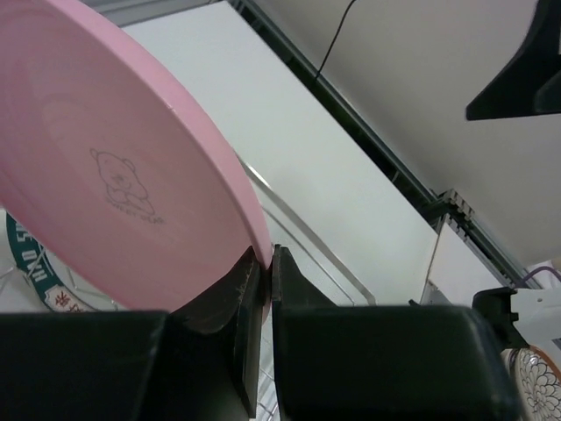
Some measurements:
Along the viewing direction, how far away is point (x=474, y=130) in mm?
819 millimeters.
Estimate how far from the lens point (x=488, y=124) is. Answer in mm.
797 millimeters.
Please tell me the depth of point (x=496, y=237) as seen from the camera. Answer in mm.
940 millimeters.
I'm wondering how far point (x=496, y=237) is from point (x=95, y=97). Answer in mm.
1052 millimeters.
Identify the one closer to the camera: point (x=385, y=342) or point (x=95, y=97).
Point (x=385, y=342).
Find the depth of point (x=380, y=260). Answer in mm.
634 millimeters.
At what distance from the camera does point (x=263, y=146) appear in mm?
590 millimeters.
